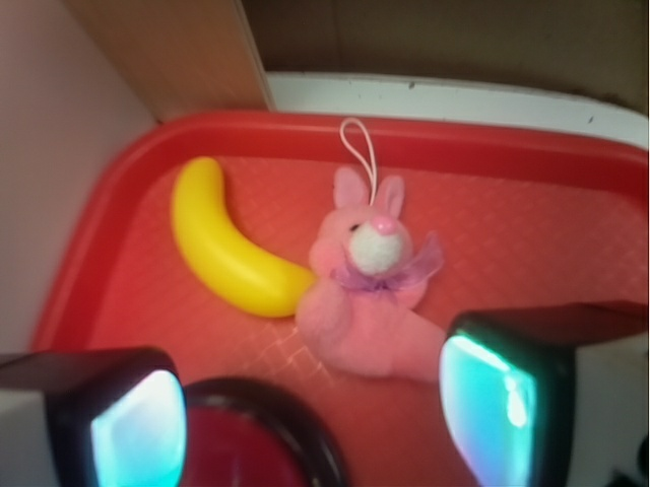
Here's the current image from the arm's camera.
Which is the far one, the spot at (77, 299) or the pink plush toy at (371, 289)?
The spot at (77, 299) is deeper.

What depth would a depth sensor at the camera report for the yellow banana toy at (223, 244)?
I'd say 13.6 centimeters.

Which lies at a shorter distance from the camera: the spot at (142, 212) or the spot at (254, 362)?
Pretty sure it's the spot at (254, 362).

